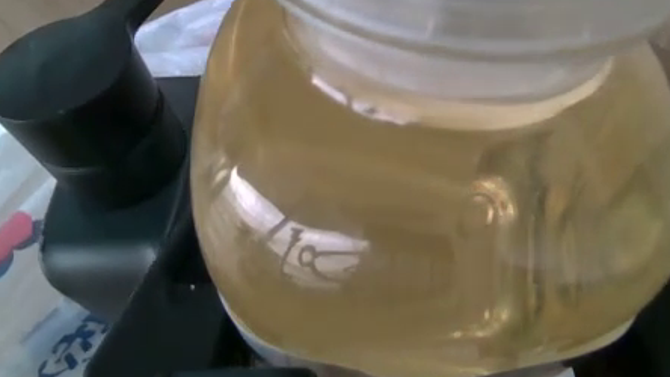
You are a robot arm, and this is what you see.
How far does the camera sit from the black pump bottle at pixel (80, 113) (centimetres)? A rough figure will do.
Around 10 centimetres
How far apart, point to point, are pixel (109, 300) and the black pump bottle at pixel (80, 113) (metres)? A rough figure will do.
Around 0.06 metres
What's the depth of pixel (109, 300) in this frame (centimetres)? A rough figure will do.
Around 14 centimetres
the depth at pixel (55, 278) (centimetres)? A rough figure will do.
Around 13 centimetres
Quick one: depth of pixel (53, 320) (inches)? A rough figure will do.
Around 8 inches
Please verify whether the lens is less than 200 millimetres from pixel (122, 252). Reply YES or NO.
YES
